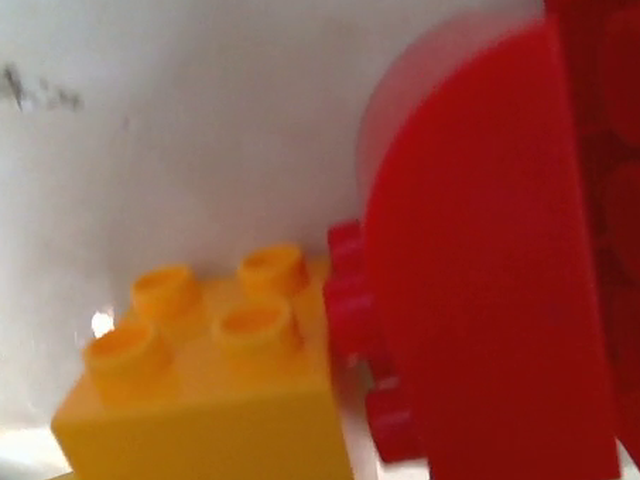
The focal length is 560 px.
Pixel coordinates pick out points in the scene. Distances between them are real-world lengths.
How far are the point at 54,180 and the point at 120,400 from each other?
3.8 centimetres

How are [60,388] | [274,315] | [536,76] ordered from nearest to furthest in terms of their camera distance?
[536,76] → [274,315] → [60,388]

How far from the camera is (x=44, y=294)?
87mm

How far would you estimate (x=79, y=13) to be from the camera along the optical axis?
0.071 meters

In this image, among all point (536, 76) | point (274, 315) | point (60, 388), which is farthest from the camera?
point (60, 388)

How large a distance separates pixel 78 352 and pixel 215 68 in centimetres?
5.3

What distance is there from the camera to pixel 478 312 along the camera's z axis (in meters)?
0.050

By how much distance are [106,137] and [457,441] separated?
0.197 ft

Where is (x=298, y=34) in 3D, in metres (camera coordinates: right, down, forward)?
(-0.003, -0.026, 0.071)

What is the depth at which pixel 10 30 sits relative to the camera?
0.072 meters

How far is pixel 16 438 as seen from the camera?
100 mm

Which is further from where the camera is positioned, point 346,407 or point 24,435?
point 24,435

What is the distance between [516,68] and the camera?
0.142 ft

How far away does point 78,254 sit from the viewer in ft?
0.277

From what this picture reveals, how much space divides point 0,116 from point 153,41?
0.025 metres

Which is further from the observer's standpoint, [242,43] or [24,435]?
[24,435]

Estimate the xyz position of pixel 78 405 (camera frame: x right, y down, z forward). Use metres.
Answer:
(-0.027, 0.018, 0.059)

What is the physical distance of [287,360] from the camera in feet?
0.195

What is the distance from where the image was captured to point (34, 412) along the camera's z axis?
0.097 meters

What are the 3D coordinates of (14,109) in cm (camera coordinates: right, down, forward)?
(-4.3, -1.8, 7.6)

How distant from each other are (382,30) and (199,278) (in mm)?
44

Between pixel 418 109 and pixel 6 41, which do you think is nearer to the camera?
pixel 418 109

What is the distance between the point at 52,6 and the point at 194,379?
2.01 inches
